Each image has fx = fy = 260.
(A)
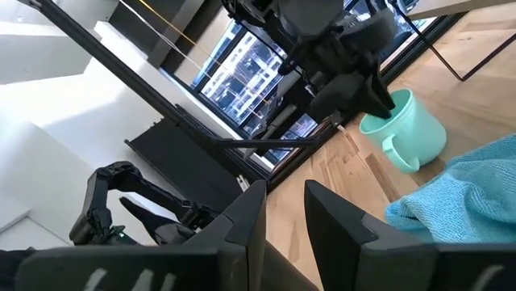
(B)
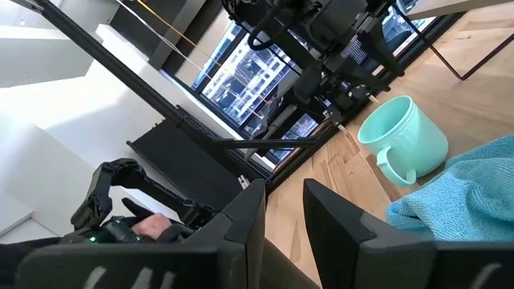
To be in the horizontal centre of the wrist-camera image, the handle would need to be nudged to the left.
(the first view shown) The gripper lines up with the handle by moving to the right.
